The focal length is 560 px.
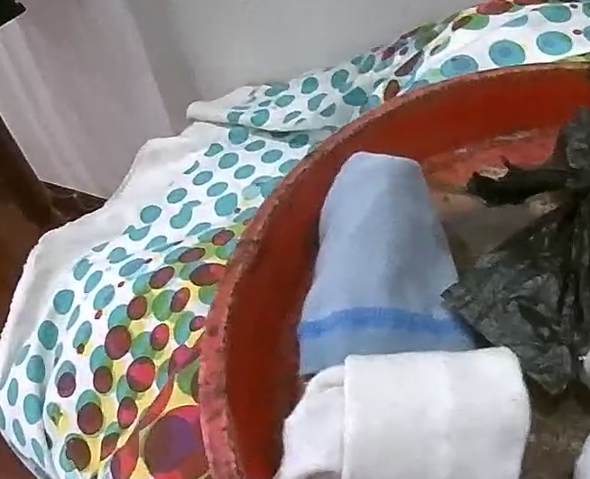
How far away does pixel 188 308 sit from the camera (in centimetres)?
38.8

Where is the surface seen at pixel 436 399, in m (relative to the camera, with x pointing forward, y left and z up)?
(0.135, -0.036, -0.041)

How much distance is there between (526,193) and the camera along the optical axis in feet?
0.74

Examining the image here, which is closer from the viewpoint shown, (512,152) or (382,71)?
(512,152)

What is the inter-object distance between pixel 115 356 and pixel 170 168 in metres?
0.28

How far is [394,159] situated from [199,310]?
214 millimetres

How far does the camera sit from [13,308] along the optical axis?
1.634 ft

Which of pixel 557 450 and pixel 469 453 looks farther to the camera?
pixel 557 450

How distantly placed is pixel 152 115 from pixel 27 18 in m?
0.37

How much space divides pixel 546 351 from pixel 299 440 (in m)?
0.09

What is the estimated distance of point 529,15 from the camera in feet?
1.12

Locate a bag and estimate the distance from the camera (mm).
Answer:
(560,262), 184 mm

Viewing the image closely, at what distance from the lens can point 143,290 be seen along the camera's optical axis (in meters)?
0.41

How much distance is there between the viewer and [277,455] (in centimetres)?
17.3

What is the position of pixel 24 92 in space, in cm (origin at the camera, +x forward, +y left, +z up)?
(117.5, 65.1, 36.4)

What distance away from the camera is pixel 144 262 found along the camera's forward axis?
44.7 cm

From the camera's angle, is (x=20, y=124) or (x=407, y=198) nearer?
(x=407, y=198)

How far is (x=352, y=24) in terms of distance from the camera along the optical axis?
1.883ft
